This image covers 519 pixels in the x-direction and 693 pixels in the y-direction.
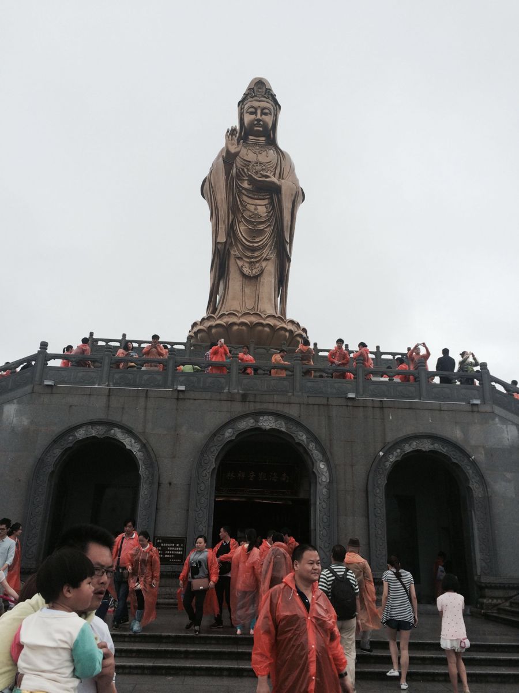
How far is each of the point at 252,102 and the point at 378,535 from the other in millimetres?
14173

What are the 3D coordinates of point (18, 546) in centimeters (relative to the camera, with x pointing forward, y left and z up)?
(754, 314, -259)

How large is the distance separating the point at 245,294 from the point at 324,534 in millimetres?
8182

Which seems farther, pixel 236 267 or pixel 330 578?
pixel 236 267

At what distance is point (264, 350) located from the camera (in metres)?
15.5

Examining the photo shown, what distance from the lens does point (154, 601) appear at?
315 inches

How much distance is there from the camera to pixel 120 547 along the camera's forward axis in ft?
25.8

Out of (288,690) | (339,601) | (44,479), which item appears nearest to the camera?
(288,690)

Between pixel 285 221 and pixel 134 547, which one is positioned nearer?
pixel 134 547

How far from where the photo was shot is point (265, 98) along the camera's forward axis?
62.3 feet

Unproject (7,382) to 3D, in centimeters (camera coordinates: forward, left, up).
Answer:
(1181, 513, -73)

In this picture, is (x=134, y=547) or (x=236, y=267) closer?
(x=134, y=547)

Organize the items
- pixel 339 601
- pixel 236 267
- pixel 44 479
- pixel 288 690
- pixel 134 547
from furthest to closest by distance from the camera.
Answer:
pixel 236 267 > pixel 44 479 > pixel 134 547 > pixel 339 601 > pixel 288 690

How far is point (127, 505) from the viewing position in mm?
13172

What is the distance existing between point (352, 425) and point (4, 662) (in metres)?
10.2

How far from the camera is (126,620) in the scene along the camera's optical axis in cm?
800

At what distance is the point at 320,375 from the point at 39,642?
39.2 feet

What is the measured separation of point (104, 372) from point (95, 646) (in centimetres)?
1036

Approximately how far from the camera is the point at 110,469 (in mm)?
13227

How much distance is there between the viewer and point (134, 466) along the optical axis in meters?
13.4

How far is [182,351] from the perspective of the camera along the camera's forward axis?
639 inches

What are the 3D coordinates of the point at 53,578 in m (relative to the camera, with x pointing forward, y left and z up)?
(2.14, 0.76, -0.86)

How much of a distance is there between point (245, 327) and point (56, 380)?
5.57 meters
